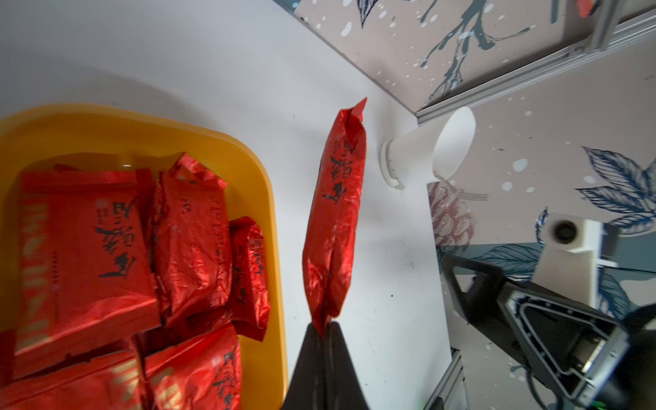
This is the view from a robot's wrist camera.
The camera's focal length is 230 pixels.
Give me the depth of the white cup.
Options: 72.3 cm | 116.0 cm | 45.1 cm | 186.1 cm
45.1 cm

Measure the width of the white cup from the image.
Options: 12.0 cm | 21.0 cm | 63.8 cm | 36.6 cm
12.0 cm

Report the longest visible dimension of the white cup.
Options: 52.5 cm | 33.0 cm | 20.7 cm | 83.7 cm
20.7 cm

